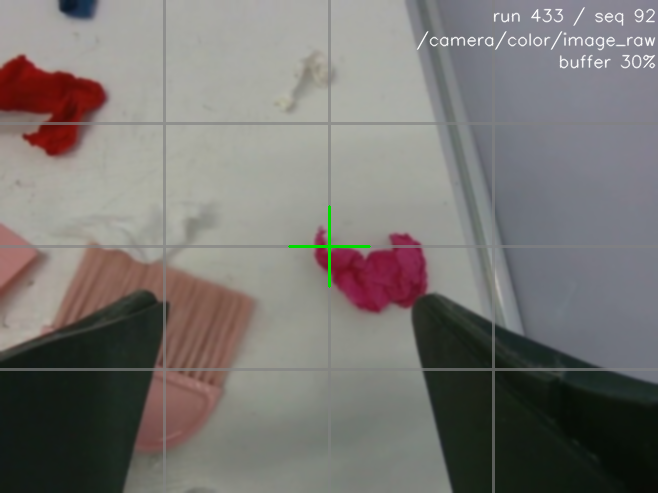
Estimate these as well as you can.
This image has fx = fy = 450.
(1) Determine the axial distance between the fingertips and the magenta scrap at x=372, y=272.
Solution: 10.1 cm
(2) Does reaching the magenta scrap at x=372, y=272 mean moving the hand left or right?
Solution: right
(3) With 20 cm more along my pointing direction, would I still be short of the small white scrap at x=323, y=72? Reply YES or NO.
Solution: YES
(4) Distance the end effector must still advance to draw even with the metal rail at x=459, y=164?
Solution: 20.1 cm
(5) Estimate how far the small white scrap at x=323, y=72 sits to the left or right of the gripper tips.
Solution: 2.5 cm to the right
